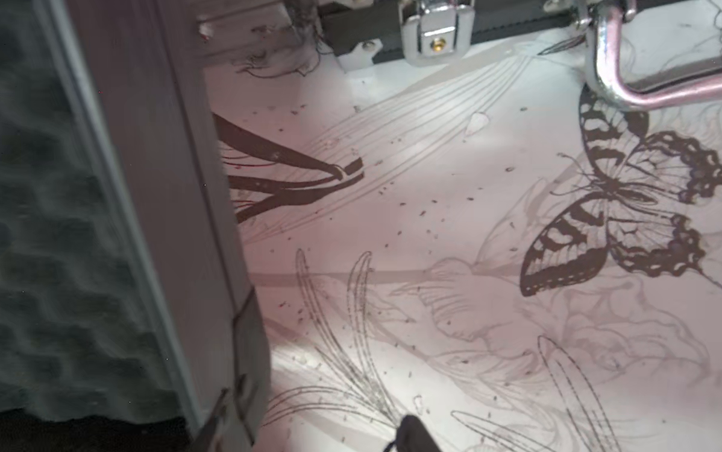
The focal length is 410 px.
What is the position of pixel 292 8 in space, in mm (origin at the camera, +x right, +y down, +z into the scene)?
(-32, -94, 182)

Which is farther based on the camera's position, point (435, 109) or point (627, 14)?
point (435, 109)

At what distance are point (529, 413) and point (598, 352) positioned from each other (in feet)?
0.104

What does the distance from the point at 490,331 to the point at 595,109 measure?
0.092 meters

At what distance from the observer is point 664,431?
0.152 m

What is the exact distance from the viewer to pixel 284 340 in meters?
0.176

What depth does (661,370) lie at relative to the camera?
6.10 inches

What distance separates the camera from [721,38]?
6.74 inches

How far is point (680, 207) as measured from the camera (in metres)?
0.163

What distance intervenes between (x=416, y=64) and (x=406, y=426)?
0.455ft

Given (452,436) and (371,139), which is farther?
(371,139)

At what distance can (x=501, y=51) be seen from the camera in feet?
0.603

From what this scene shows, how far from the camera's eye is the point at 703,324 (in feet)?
0.511

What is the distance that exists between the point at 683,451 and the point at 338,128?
165mm

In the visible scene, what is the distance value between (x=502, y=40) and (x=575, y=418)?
0.142m

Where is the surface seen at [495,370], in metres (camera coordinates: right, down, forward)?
(0.049, 0.050, 0.162)

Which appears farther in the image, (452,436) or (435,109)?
(435,109)

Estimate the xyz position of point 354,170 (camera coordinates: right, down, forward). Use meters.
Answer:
(-0.004, -0.024, 0.185)

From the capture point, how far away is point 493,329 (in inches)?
6.49

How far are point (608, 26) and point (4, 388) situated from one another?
0.246 meters

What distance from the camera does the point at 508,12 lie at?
166 millimetres
